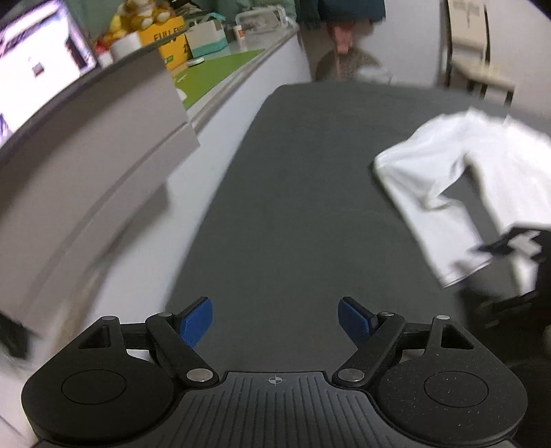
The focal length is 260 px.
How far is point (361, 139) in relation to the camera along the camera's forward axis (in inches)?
20.06

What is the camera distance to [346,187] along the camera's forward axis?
0.42 metres

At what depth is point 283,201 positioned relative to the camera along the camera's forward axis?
43.0cm

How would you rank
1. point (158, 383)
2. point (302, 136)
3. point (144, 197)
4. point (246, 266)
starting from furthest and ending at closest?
1. point (302, 136)
2. point (246, 266)
3. point (144, 197)
4. point (158, 383)

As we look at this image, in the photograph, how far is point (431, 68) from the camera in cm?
132.6

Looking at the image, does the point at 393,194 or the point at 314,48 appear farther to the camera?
the point at 314,48

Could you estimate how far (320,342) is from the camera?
279mm

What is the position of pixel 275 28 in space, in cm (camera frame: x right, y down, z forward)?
(0.0, -110.3, 99.4)

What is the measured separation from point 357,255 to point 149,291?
320mm

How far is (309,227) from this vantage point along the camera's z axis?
0.39 metres

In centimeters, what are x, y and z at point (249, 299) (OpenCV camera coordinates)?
(-3.3, 7.7, 33.0)

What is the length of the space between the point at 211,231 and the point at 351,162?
0.29 m

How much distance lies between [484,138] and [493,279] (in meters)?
0.43

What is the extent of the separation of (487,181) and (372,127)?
0.965ft

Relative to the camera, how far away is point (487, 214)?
0.34 m

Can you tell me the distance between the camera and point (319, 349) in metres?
0.28

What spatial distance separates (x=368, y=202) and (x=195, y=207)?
311mm

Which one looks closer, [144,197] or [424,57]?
[144,197]

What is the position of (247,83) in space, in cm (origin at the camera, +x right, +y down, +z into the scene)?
(-7.9, -44.7, 63.0)

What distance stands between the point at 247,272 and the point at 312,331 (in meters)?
0.12

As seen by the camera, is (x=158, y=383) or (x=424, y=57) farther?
(x=424, y=57)

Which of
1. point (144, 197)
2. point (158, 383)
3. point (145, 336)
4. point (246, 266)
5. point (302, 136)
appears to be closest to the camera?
point (158, 383)

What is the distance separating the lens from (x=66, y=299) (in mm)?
206
